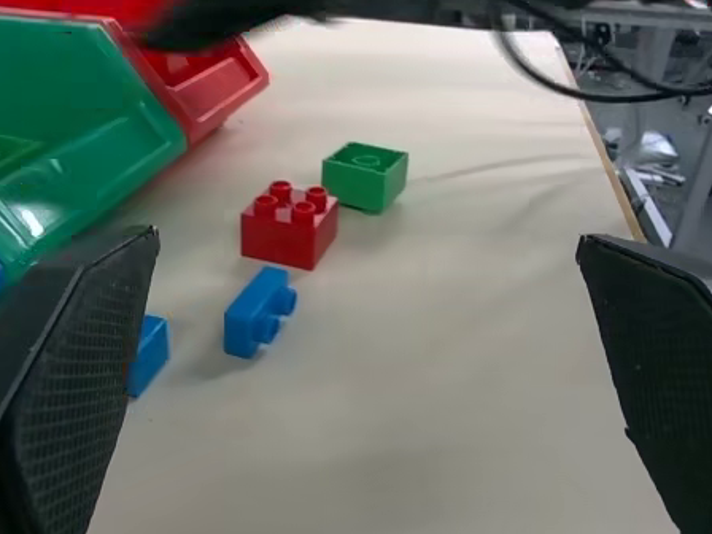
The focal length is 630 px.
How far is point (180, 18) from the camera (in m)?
0.256
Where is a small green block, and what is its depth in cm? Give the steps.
Position in the image: (366, 177)
Edges: (323, 168), (404, 186)
Size in pixels = sqrt((404 - 323)^2 + (186 - 168)^2) = 83 px
True size: about 4.3 cm
Depth = focal length * true size / size in pixels = 630 * 4.3 / 83 = 32.6 cm
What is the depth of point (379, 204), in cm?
30.3
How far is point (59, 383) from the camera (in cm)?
6.5
